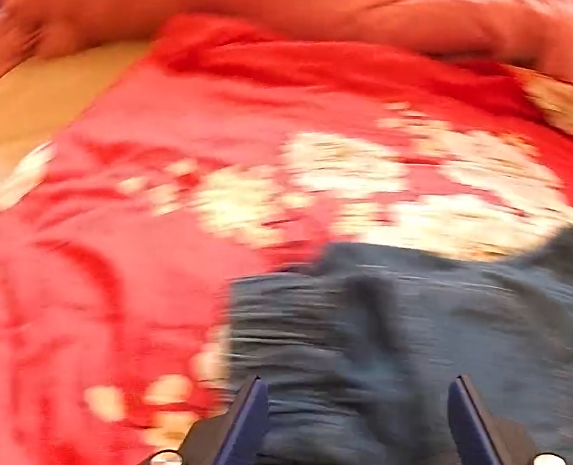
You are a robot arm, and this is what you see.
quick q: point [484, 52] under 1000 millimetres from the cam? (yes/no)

yes

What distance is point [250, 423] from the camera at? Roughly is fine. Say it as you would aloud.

ninety-four millimetres

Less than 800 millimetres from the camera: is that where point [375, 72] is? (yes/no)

yes

